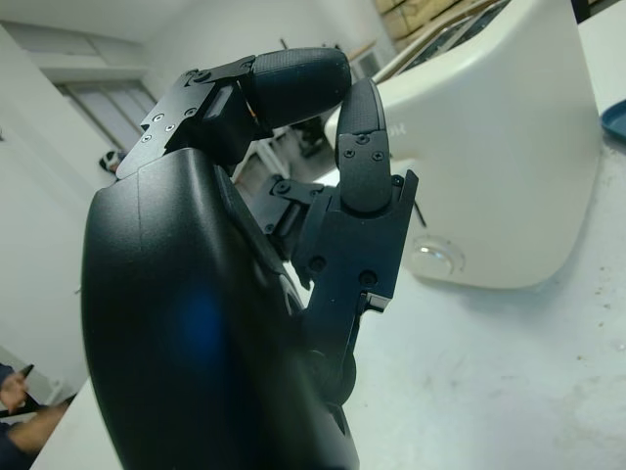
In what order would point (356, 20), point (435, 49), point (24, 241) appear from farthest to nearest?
point (356, 20)
point (24, 241)
point (435, 49)

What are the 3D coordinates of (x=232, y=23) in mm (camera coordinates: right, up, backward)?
(-669, 1865, -2643)

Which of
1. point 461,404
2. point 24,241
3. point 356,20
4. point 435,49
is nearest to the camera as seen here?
point 461,404

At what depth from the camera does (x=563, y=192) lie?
0.18m

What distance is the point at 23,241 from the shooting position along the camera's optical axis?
1.45 metres

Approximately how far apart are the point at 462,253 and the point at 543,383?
8.1 centimetres

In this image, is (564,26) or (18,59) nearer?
(564,26)

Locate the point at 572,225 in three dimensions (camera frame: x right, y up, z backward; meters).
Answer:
(0.173, 0.001, -0.186)

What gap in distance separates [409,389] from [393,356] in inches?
1.03

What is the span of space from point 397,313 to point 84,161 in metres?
2.31

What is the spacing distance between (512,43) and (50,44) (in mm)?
3139

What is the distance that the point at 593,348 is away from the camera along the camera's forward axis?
15.3 centimetres

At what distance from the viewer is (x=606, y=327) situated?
15.6cm

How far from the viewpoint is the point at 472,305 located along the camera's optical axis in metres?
0.21

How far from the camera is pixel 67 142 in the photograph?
1.85 metres

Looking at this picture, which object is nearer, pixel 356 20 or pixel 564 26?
pixel 564 26

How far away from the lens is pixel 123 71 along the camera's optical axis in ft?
9.03

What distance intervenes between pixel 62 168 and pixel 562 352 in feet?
7.61

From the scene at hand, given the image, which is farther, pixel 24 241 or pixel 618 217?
pixel 24 241

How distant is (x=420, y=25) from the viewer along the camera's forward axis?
2.00 metres

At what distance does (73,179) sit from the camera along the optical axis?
1.79m

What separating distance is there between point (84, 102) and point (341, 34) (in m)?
2.18

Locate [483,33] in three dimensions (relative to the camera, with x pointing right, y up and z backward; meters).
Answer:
(0.095, 0.103, -0.153)
